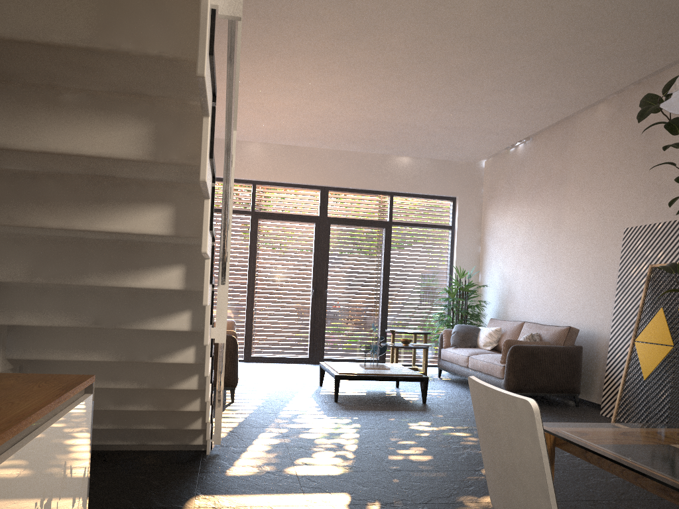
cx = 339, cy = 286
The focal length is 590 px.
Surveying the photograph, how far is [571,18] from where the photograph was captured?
15.2 ft

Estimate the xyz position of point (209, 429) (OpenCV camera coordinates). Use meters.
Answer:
(-0.78, 0.86, 3.53)

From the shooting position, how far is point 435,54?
546 centimetres

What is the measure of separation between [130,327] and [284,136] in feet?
21.7

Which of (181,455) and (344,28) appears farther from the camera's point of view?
(344,28)

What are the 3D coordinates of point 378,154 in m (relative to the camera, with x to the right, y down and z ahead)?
(0.64, -2.19, 9.68)

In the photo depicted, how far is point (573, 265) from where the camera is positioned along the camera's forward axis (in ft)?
23.8

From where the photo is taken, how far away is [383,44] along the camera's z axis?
529 cm

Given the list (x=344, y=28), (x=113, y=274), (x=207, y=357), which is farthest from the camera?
(x=344, y=28)

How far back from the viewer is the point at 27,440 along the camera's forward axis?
3.67 feet

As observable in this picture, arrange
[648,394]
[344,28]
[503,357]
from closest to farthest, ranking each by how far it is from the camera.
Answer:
[344,28], [648,394], [503,357]

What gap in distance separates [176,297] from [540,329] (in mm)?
5733

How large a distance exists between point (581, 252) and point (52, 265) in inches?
253

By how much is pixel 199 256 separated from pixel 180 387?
3.56 ft

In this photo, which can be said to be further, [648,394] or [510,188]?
[510,188]

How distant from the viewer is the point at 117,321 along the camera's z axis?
2373 mm

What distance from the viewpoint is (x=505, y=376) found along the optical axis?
6546 millimetres

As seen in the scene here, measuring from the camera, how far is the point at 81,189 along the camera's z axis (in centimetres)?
180

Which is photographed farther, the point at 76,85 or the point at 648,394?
the point at 648,394

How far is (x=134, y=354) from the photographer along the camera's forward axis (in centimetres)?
266

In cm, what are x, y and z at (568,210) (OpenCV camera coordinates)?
(290, -97, 744)

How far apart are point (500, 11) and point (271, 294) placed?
5.92 metres

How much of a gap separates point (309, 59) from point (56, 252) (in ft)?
14.0
